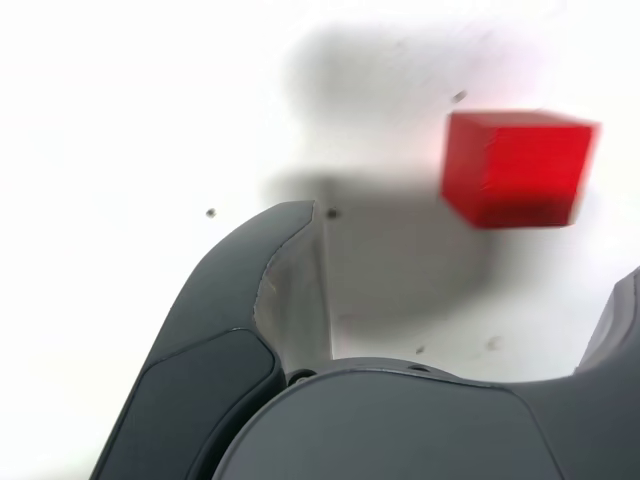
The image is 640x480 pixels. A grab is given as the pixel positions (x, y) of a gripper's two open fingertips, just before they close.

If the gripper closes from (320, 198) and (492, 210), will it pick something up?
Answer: No

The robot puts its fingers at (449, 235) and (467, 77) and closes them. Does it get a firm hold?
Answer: Yes

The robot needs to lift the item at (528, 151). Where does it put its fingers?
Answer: [[458, 239], [519, 72]]

